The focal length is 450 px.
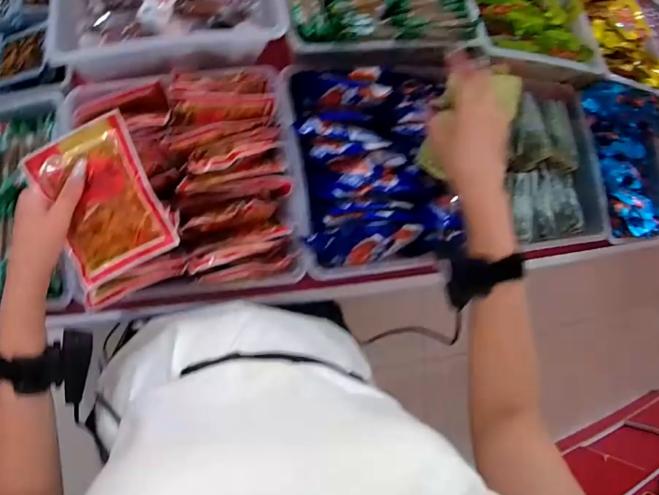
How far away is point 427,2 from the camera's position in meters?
0.56

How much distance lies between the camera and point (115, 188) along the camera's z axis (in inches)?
14.05

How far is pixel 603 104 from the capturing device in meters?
0.78

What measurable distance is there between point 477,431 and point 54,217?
0.42m

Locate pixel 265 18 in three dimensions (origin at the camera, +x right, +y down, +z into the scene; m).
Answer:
(-0.071, -0.308, 0.548)

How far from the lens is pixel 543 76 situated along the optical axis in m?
0.70

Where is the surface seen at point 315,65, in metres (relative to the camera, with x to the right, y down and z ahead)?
(-0.010, -0.251, 0.591)

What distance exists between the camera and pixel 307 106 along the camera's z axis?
23.56 inches

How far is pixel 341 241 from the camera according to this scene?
556 mm

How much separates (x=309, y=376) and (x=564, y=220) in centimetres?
66.8

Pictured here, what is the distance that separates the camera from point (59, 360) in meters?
0.34

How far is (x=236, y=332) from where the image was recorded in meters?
0.41

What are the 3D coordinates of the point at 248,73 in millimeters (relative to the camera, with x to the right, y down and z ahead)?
(-99, -233, 564)

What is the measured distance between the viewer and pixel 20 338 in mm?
304
